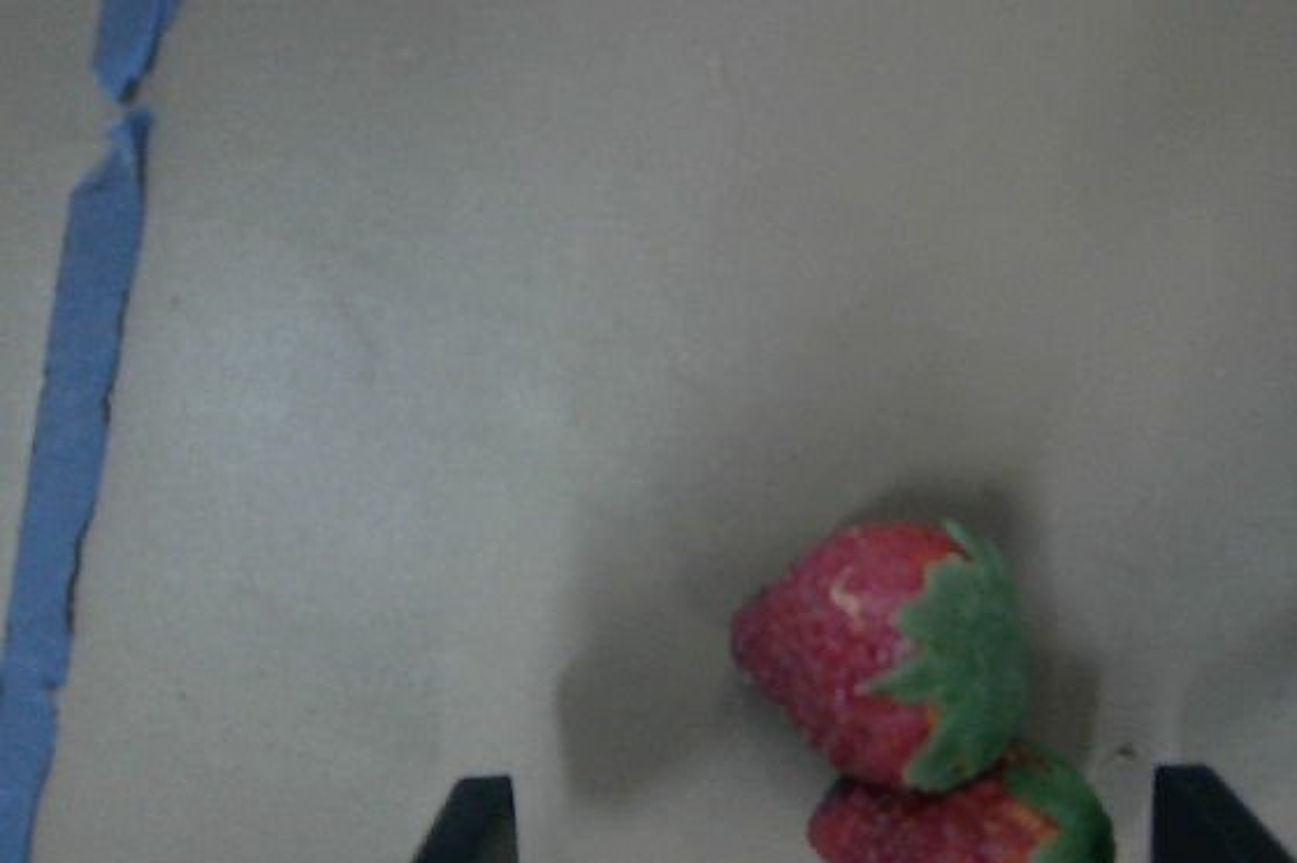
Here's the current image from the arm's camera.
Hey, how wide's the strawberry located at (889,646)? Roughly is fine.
The strawberry located at (889,646) is roughly 3 centimeters across.
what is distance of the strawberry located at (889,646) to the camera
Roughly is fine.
The range from the camera to the strawberry located at (889,646) is 12 centimeters.
